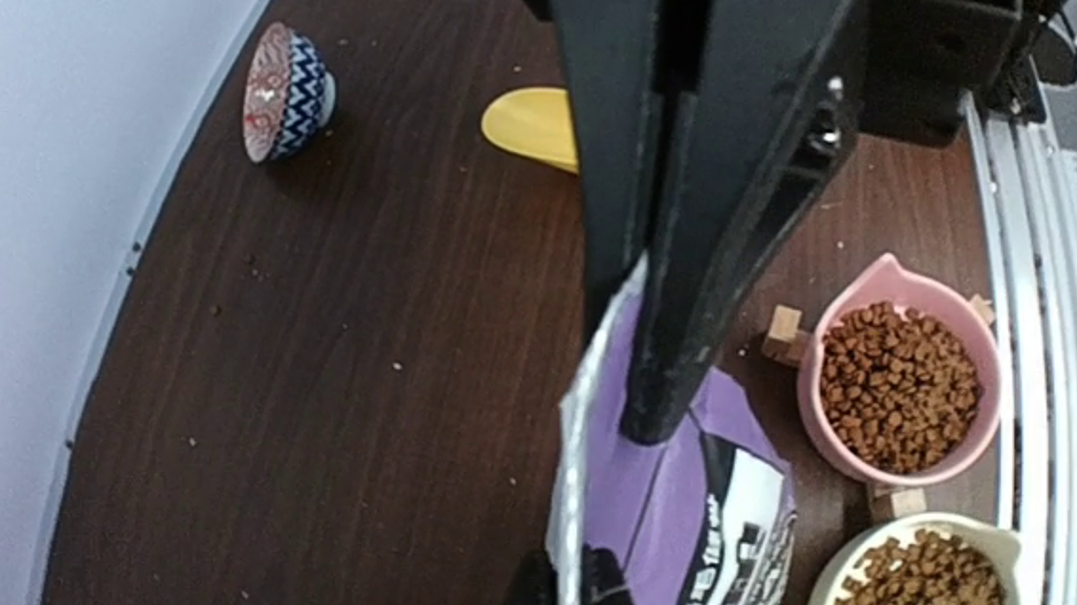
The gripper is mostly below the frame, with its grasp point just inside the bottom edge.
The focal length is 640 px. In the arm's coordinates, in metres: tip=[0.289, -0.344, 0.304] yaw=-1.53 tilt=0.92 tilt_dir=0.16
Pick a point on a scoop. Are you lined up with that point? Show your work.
Scoop: pixel (526, 122)
Spot straight below the gripper: (642, 564)
Offset right in the image ~ -0.064 m
Offset up in the image ~ 0.286 m
Image right, in the arm's axes = (cos(yaw), sin(yaw)) = (cos(-1.53), sin(-1.53)) = (0.041, -0.999)
Image up, in the arm's axes = (-sin(yaw), cos(yaw)) = (0.999, 0.041)
Move = offset right * image right + offset up * image up = -0.064 * (0.041, -0.999) + 0.286 * (0.999, 0.041) = (0.283, 0.076) m
Goal = tip + move = (0.289, -0.344) + (0.283, 0.076) = (0.572, -0.268) m
Distance to move = sqrt(0.283**2 + 0.076**2) = 0.293 m
Lined up (within 0.02 m)? 0.293 >= 0.02, so no
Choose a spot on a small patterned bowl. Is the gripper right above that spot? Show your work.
Small patterned bowl: pixel (292, 90)
Spot straight below the gripper: (642, 564)
Offset right in the image ~ -0.243 m
Offset up in the image ~ 0.320 m
Image right, in the arm's axes = (cos(yaw), sin(yaw)) = (cos(-1.53), sin(-1.53)) = (0.041, -0.999)
Image up, in the arm's axes = (-sin(yaw), cos(yaw)) = (0.999, 0.041)
Move = offset right * image right + offset up * image up = -0.243 * (0.041, -0.999) + 0.320 * (0.999, 0.041) = (0.310, 0.256) m
Goal = tip + move = (0.289, -0.344) + (0.310, 0.256) = (0.599, -0.088) m
Distance to move = sqrt(0.310**2 + 0.256**2) = 0.402 m
Lined up (within 0.02 m)? 0.402 >= 0.02, so no
